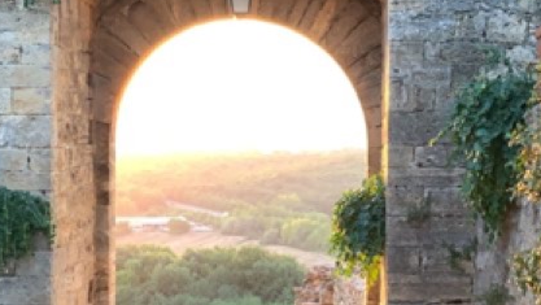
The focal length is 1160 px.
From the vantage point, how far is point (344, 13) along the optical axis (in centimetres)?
921

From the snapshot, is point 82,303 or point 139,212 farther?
point 139,212

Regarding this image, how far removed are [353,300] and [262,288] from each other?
22.9 meters

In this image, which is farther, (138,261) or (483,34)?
(138,261)

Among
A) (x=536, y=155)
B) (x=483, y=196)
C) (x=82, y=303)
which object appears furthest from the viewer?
(x=82, y=303)

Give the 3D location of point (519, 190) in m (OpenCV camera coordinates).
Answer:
(1.17, 0.18, 5.42)

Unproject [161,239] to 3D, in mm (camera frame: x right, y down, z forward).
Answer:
(-4071, 3264, 43763)

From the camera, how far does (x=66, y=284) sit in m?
8.01

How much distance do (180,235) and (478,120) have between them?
38851 millimetres

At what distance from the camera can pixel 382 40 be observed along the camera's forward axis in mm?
9068

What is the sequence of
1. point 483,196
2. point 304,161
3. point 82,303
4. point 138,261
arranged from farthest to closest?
1. point 304,161
2. point 138,261
3. point 82,303
4. point 483,196

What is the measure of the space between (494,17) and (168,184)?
4669 centimetres

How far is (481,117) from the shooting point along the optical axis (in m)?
6.84

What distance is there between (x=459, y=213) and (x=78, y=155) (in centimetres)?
287

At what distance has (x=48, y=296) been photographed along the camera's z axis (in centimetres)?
749

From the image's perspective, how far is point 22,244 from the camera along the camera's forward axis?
24.3 feet

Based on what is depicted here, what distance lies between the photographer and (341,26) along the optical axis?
9.24 m

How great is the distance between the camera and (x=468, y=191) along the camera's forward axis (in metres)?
6.79

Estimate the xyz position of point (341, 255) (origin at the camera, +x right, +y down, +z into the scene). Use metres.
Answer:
(0.49, 0.71, 7.99)

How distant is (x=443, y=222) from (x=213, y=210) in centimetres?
4385

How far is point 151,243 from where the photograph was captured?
41.5 meters

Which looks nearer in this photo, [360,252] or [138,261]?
[360,252]

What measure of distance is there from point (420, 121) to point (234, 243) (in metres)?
36.4
